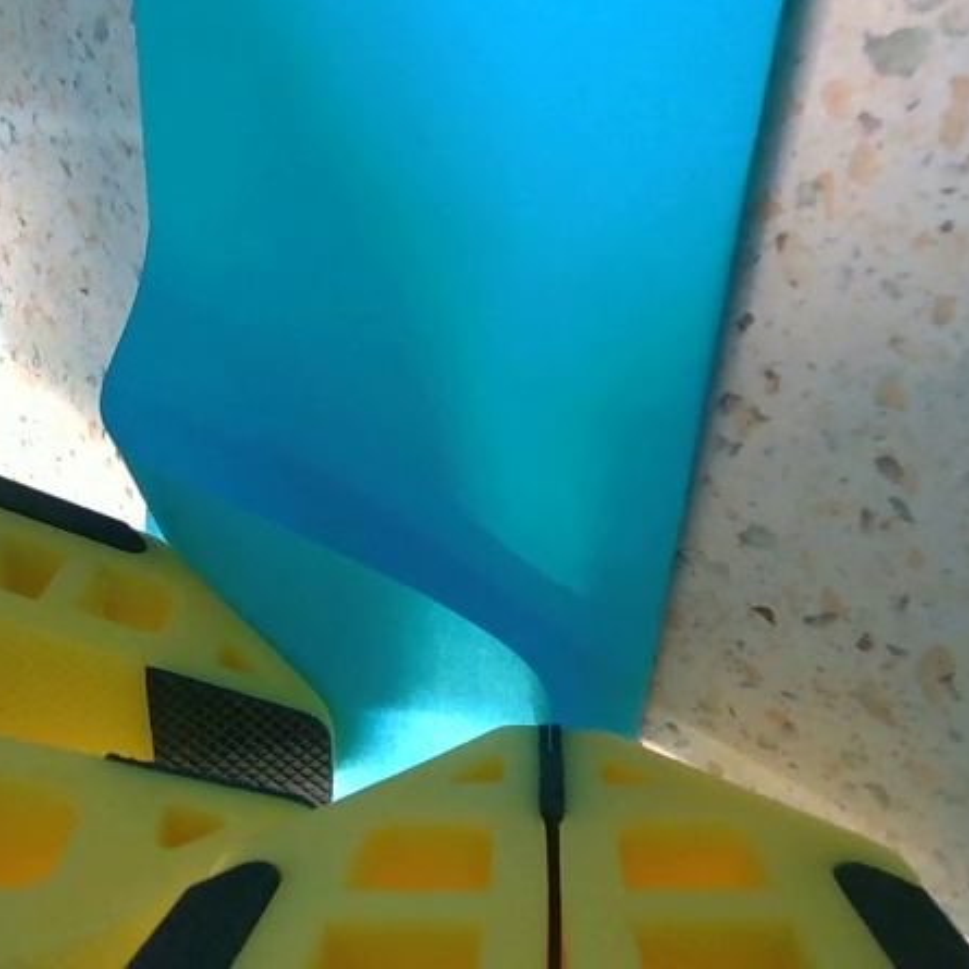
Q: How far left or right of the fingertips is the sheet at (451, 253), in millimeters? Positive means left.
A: 11
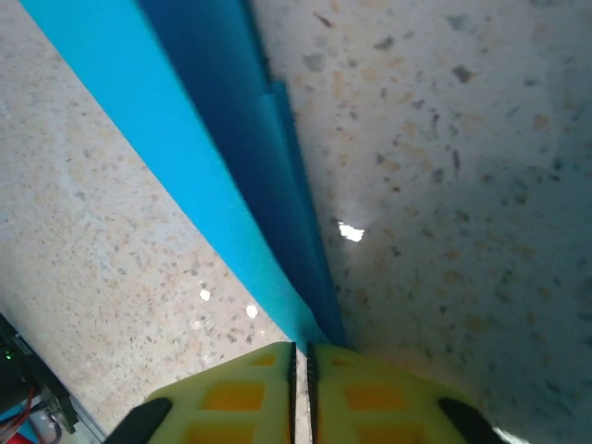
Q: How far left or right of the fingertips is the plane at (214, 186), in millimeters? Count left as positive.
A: 23
